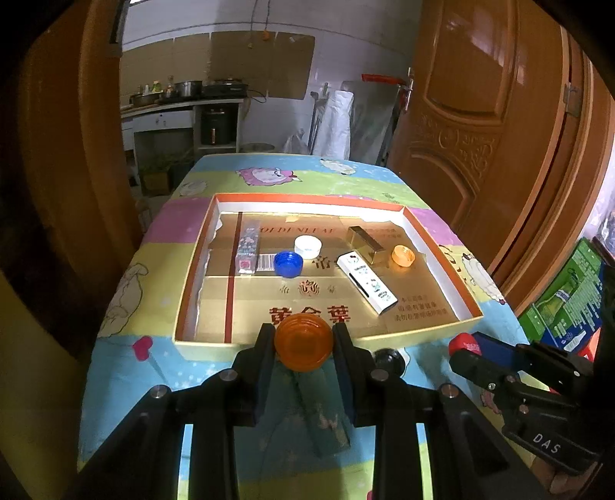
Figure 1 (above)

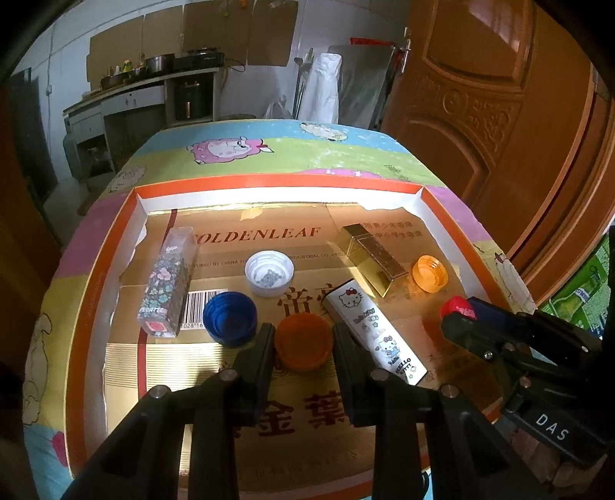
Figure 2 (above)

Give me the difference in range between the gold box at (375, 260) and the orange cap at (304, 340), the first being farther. about 3.9 cm
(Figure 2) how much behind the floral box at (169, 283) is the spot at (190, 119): about 109.4 cm
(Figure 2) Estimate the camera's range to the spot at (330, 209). about 22.1 cm
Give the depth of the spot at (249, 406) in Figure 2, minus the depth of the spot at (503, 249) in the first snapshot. -42.0 cm
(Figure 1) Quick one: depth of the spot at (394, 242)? about 32.0 cm
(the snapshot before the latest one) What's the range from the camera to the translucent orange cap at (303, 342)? about 11.5 cm
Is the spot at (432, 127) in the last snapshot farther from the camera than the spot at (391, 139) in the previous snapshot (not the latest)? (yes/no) no
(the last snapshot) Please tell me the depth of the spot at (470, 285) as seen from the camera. about 17.4 cm
